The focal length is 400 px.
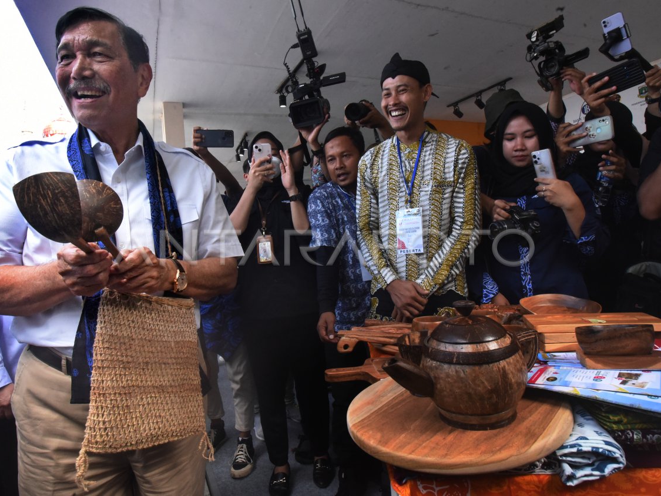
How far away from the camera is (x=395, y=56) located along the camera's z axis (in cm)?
185

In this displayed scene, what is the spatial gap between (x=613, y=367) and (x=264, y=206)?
179 centimetres

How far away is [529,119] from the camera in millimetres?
1761

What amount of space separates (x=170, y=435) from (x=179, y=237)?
495 mm

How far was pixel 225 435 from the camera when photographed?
8.95 ft

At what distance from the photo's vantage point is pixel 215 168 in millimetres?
2446

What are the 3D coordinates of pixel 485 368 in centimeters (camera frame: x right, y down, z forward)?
(23, 18, 62)

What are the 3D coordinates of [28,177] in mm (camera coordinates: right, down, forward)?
(-472, -110, 623)

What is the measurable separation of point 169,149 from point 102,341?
2.09ft

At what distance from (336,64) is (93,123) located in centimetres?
413

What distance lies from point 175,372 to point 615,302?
2148 mm

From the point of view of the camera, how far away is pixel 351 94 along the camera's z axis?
5.62m

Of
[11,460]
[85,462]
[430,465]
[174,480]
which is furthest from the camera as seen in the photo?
[11,460]

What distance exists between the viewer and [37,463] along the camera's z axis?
95 cm

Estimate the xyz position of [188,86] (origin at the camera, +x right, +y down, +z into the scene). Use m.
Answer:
(-1.73, -1.97, 4.88)

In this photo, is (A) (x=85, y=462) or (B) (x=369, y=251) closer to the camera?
(A) (x=85, y=462)

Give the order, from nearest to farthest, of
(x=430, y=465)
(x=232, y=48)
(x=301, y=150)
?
(x=430, y=465) → (x=301, y=150) → (x=232, y=48)

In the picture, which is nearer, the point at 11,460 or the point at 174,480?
the point at 174,480

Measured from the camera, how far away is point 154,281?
914mm

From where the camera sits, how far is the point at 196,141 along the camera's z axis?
7.50 feet

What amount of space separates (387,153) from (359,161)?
0.53ft

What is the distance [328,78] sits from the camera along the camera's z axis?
8.40 feet
